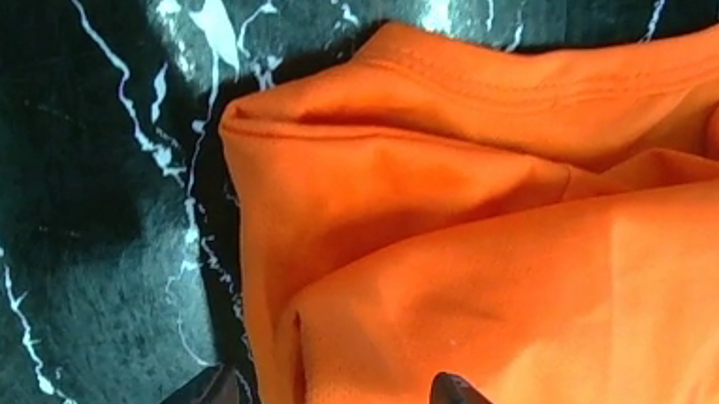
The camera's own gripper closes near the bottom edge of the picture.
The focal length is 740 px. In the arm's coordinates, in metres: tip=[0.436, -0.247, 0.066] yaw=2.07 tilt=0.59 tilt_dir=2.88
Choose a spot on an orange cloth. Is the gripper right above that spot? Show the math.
Orange cloth: at (631, 237)
Going straight down, the gripper lands at: (320, 373)
Error right in the image ≈ 0.090 m
Error up in the image ≈ 0.016 m
Image right, in the arm's axes = (cos(yaw), sin(yaw)) = (cos(2.07), sin(2.07)) = (-0.479, 0.878)
Image up, in the arm's axes = (-sin(yaw), cos(yaw)) = (-0.878, -0.479)
Move = error right × image right + error up × image up = 0.090 × (-0.479, 0.878) + 0.016 × (-0.878, -0.479) = (-0.057, 0.071) m
Target = tip + move = (0.436, -0.247) + (-0.057, 0.071) = (0.379, -0.176) m
Length of the move = √((-0.057)² + 0.071²) = 0.091 m
Lined up (within 0.02 m)? 0.091 ≥ 0.02, so no
